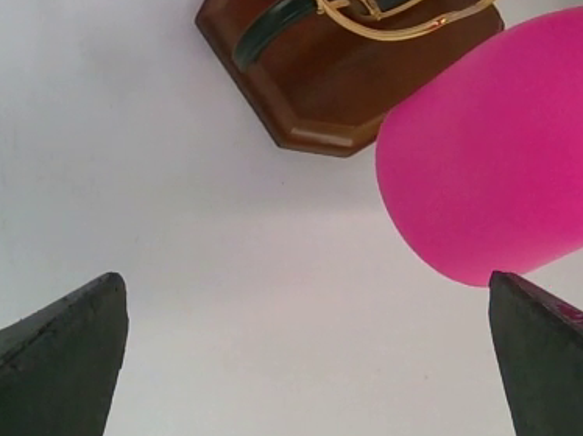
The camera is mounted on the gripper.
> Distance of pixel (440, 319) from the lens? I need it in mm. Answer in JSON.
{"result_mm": 350}
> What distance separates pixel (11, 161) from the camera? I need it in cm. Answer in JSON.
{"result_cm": 29.0}
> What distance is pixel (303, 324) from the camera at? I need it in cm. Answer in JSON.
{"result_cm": 31.8}
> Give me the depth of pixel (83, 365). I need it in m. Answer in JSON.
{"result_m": 0.121}
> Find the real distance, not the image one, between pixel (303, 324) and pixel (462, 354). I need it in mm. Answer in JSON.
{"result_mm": 101}
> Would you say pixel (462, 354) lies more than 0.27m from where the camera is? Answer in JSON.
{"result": true}
